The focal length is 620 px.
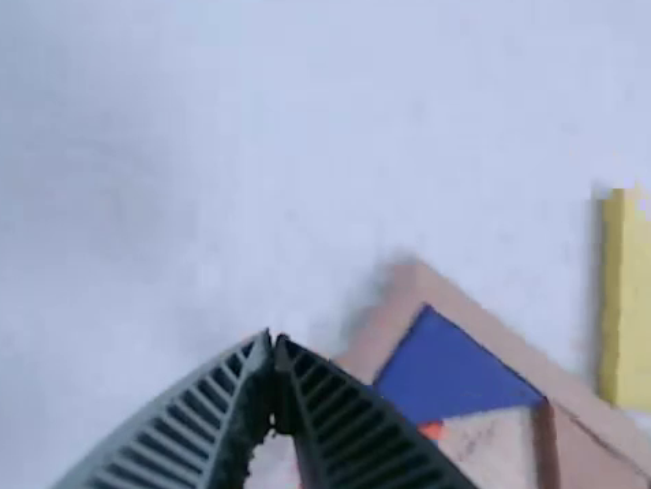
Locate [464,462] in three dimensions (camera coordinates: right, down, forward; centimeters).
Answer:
(4.1, 6.5, 19.0)

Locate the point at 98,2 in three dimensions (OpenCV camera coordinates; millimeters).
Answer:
(-67, -72, 181)

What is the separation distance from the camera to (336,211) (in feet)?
0.617

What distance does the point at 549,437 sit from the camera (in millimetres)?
193

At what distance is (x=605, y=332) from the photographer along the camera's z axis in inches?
7.87

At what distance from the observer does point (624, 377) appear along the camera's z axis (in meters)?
0.197

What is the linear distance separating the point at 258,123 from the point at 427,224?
0.060 m

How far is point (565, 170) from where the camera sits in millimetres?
200

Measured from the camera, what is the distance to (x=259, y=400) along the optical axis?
0.389ft

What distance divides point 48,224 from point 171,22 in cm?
7.0

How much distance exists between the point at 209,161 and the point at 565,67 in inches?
4.58

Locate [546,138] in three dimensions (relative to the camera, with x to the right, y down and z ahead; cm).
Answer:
(6.9, -3.3, 19.9)

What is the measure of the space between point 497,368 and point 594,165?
0.235 ft

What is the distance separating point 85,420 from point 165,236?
5.7 centimetres

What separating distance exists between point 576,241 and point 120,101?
0.146m

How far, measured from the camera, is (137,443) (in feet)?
0.315

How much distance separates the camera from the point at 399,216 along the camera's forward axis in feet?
0.627

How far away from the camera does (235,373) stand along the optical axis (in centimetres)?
12.1
